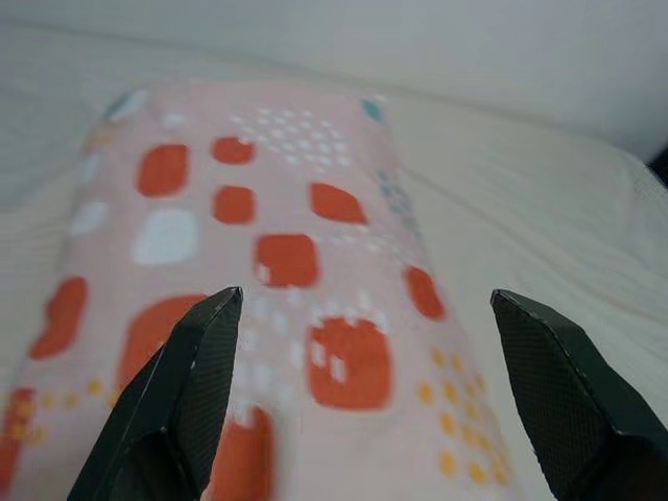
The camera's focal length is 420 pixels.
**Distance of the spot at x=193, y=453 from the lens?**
Roughly 3.0 inches

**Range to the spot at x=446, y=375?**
Roughly 11.2 inches

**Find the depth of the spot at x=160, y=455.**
Roughly 2.7 inches

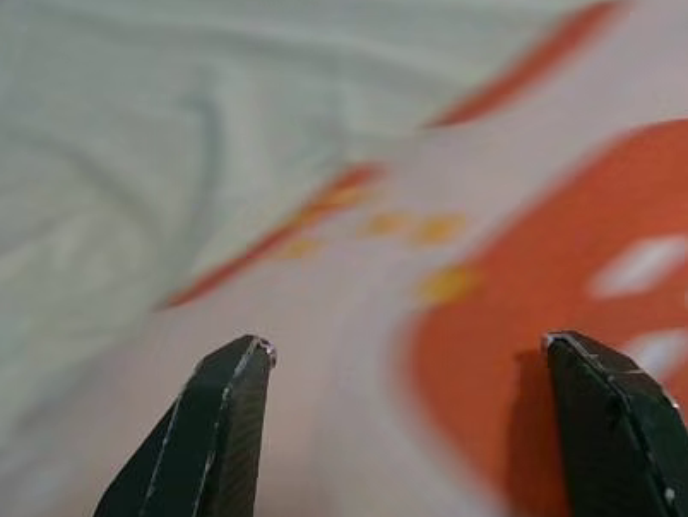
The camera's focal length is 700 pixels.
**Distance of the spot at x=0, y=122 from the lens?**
Roughly 19.5 inches

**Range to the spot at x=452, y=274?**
Roughly 5.3 inches

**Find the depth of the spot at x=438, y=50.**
Roughly 16.8 inches

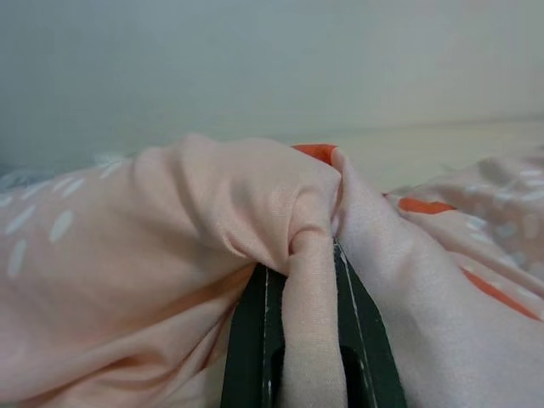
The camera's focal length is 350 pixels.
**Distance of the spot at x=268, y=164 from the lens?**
Roughly 3.9 inches

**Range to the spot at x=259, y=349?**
Roughly 2.6 inches

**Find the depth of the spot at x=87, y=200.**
Roughly 4.5 inches

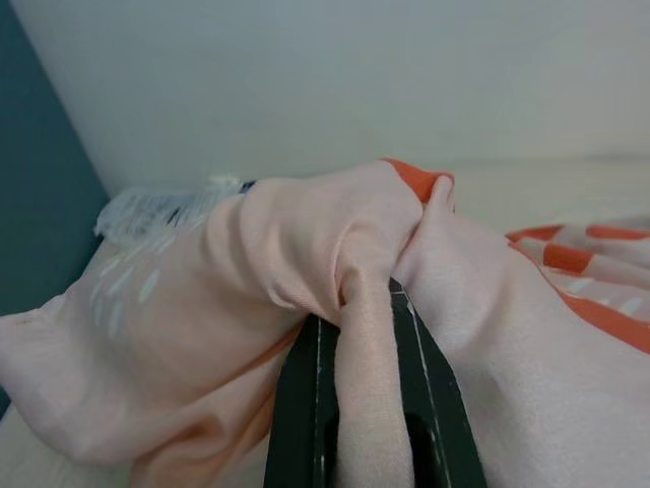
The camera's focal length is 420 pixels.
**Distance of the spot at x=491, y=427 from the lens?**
Roughly 3.1 inches

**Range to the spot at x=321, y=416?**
Roughly 2.6 inches

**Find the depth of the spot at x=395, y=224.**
Roughly 4.3 inches

